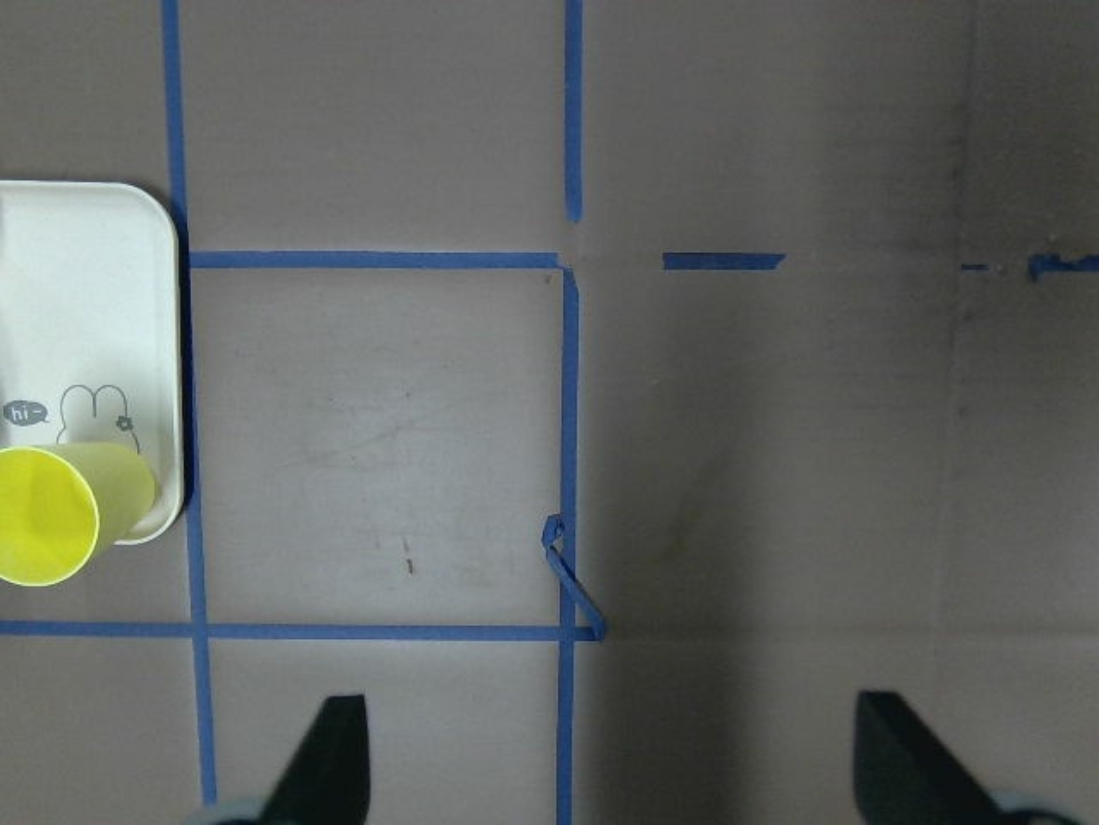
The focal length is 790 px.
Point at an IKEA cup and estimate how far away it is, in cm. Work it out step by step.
Pixel: (62, 519)
Endpoints: (78, 442), (78, 569)
Size in the image = 569 - 442 = 127 px
Actual size ≈ 7.1 cm
Depth = focal length × actual size / size in the image = 790 × 7.1 / 127 = 44.2 cm
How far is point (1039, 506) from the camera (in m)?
0.50
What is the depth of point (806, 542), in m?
0.51
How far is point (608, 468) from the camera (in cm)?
50.2
